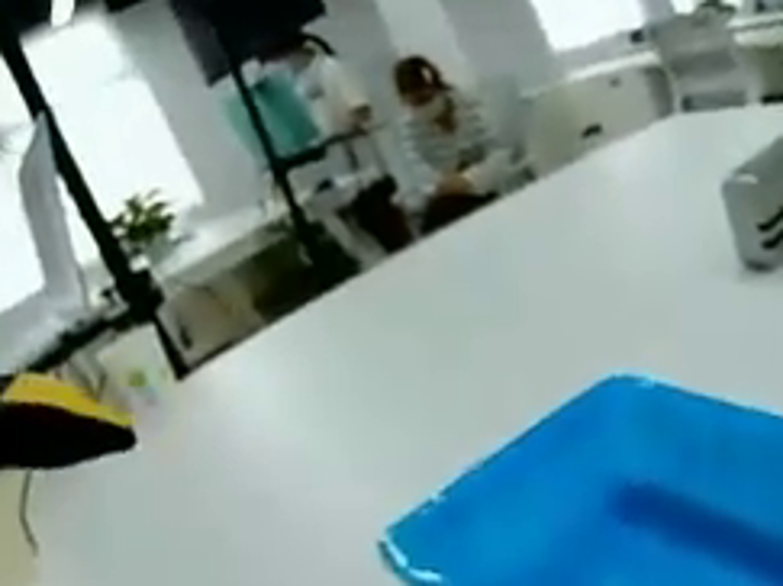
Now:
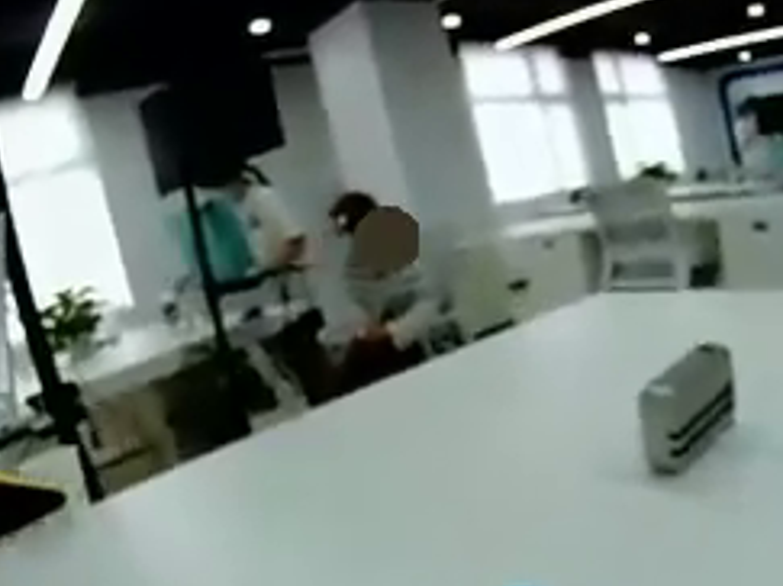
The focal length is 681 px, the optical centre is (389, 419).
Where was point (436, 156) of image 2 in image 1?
[485, 11]
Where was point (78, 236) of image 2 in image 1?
[136, 144]
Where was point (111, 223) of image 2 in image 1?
[166, 125]
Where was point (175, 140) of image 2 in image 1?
[215, 28]
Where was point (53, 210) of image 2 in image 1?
[105, 124]
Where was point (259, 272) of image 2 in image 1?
[324, 140]
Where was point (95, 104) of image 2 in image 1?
[127, 15]
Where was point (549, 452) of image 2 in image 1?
[636, 261]
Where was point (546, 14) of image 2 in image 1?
out of view
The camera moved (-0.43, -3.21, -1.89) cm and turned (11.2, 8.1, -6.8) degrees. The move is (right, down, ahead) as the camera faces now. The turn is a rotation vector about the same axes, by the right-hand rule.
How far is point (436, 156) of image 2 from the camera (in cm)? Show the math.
In image 1: (485, 11)
Lens distortion: too large to triangulate
Estimated depth ≈ 407.1 cm
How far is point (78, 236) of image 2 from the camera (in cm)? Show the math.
In image 1: (136, 144)
Lens distortion: too large to triangulate
Estimated depth ≈ 399.5 cm
